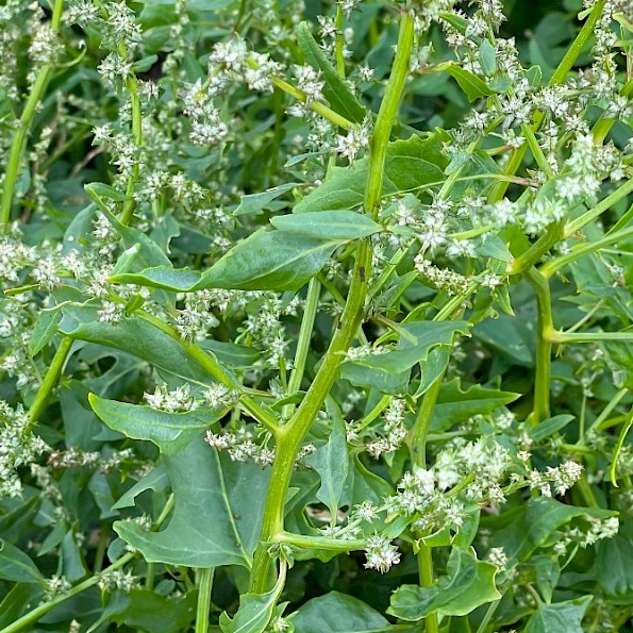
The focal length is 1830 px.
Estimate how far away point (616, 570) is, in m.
0.46
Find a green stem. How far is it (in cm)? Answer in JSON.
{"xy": [28, 116], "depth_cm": 49.7}
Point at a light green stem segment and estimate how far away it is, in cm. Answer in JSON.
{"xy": [326, 363], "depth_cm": 36.4}
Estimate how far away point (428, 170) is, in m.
0.38
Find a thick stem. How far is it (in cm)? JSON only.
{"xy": [540, 116], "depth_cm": 37.7}
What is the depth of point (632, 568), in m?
0.46
